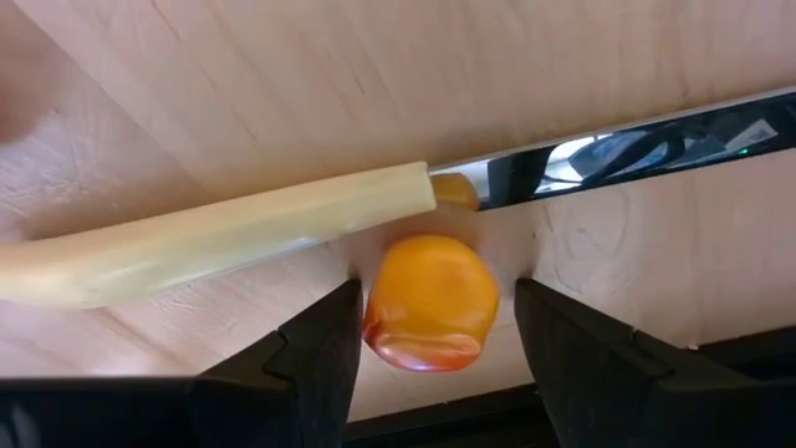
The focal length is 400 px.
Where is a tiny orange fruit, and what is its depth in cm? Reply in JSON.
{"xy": [429, 303], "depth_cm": 8.7}
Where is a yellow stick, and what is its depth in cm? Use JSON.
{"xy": [213, 243], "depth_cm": 7.9}
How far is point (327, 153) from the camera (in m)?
0.075
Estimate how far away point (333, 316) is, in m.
0.081
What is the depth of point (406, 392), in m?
0.141
